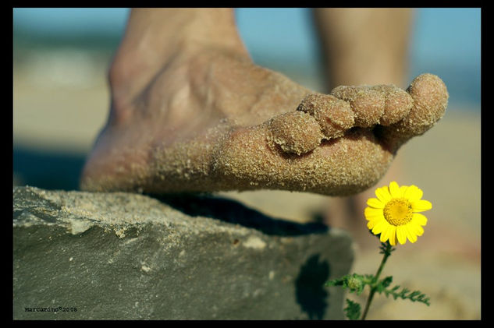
Q: In this picture, how far from the camera is the rock in mm? Tell me briefly.
A: Roughly 489 millimeters.
